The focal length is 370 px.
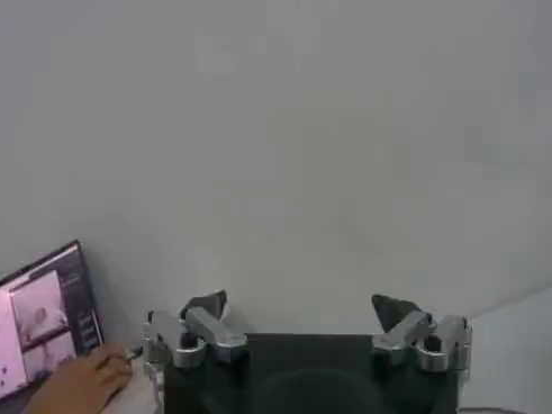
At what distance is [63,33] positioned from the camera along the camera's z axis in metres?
0.659

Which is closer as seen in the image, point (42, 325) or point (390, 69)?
point (390, 69)

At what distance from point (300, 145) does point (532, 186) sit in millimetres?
374

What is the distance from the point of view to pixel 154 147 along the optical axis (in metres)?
0.669

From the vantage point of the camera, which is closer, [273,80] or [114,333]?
[273,80]

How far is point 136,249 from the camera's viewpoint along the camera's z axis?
716 mm

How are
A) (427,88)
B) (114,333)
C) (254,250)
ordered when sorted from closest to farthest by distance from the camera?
(427,88)
(254,250)
(114,333)

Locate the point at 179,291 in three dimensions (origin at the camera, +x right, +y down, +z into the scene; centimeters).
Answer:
(-18.6, 16.4, 71.9)

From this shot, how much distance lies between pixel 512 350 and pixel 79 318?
73.3 centimetres

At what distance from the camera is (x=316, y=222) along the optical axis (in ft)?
2.120

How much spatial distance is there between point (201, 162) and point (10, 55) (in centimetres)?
41.0

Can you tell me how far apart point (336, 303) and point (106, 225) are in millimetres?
461

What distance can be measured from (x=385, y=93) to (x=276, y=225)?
11.19 inches

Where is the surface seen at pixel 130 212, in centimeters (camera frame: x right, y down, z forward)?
(-27.3, 1.0, 70.2)

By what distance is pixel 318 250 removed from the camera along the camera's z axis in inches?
25.80

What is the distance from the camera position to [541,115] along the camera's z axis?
556 millimetres

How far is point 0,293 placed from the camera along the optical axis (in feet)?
2.542

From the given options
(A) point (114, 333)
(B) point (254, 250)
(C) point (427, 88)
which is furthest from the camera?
(A) point (114, 333)

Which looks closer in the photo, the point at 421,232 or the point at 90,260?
the point at 421,232

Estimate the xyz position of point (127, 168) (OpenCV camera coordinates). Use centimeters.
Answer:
(-27.3, -7.1, 68.6)

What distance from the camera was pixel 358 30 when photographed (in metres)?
0.578

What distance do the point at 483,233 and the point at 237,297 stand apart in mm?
446

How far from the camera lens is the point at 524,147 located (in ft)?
1.864
